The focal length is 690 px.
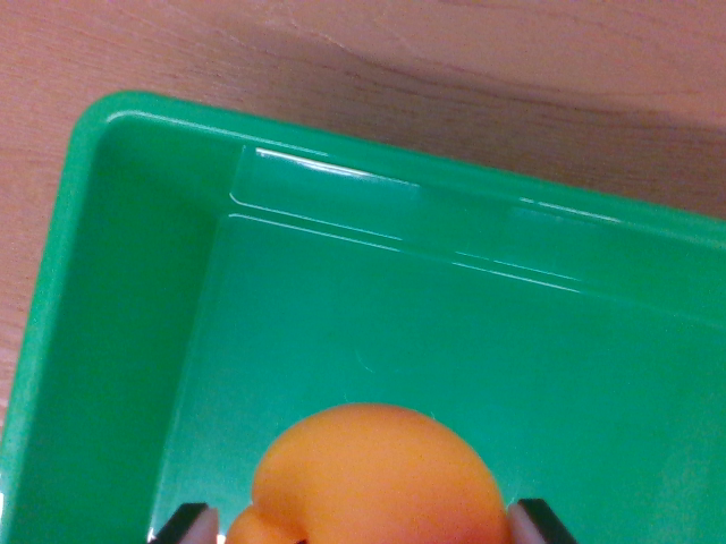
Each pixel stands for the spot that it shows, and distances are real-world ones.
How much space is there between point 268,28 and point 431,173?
0.187 meters

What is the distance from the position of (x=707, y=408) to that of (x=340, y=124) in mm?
262

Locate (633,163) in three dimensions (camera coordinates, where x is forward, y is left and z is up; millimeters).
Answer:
(396, -151, 66)

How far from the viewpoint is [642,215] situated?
0.869 ft

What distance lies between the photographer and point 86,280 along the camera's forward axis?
288 mm

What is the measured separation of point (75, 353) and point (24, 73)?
204mm

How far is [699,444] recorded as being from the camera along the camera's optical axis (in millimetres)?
391

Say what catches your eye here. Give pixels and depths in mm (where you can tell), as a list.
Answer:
- fruit (380, 483)
- glossy green bin (137, 147): 289 mm
- pale wood-grain table (453, 68): 399 mm

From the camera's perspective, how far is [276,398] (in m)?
0.397

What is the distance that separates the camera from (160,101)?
0.269m

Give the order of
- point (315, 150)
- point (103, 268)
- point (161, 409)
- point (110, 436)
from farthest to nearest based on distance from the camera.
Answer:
point (161, 409)
point (110, 436)
point (103, 268)
point (315, 150)

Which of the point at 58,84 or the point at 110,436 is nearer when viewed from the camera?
the point at 110,436

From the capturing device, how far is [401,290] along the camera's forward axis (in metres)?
0.395

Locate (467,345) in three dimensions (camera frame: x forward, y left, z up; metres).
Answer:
(0.394, -0.057, -0.037)

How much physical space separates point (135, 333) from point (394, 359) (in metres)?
0.141

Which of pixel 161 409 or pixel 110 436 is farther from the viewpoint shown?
pixel 161 409

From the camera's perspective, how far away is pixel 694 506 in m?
0.391

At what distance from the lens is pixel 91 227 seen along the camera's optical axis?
0.924ft
